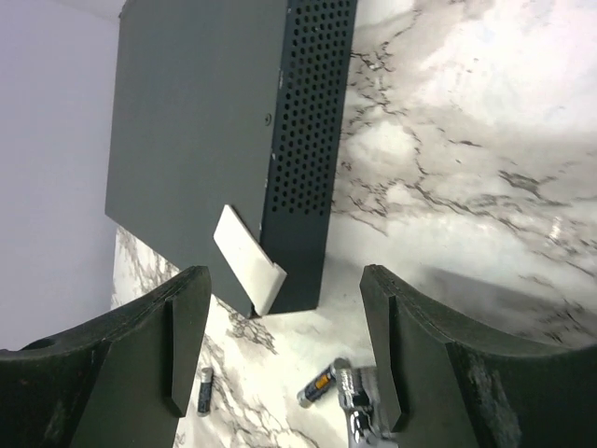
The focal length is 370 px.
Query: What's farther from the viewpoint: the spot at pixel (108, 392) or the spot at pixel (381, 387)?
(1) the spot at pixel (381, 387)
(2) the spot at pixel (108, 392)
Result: 1
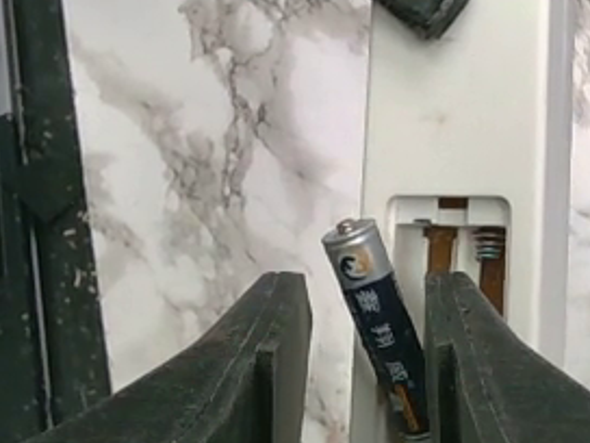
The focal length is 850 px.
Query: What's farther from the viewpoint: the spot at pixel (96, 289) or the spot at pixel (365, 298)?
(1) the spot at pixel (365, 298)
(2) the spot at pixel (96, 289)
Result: 2
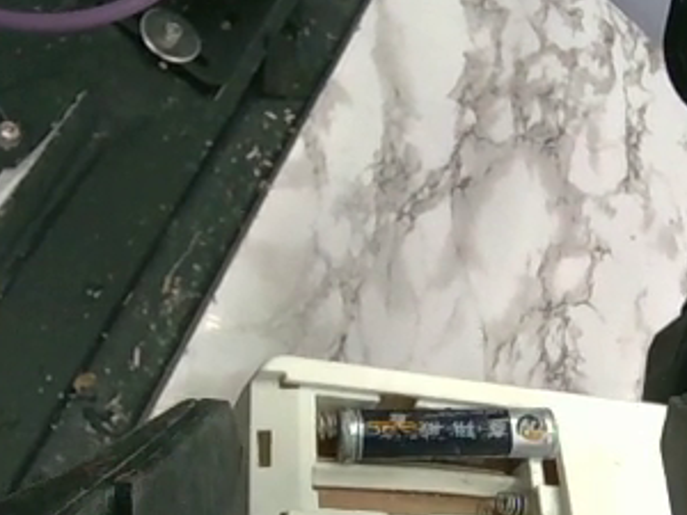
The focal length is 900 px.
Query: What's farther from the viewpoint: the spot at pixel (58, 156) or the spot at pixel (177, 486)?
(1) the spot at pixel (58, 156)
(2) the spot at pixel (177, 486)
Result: 1
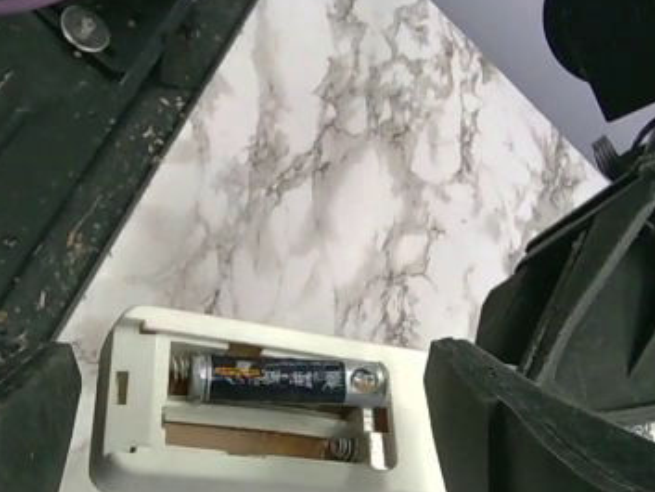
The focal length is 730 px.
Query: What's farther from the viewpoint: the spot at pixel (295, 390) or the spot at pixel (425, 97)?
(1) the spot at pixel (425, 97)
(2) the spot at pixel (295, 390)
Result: 1
